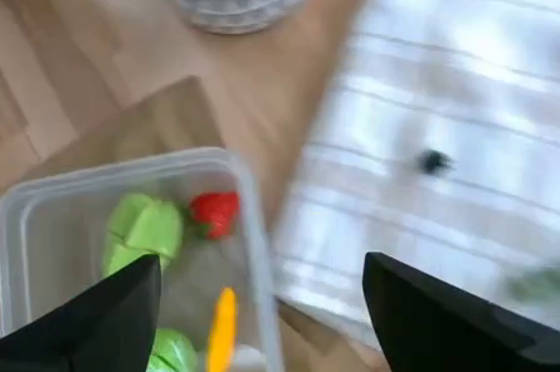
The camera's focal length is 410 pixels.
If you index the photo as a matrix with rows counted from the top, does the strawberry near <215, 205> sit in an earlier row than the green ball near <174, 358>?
yes
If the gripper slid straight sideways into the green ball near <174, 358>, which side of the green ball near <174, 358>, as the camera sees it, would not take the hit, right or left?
left
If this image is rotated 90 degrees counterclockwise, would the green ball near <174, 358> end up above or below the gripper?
below
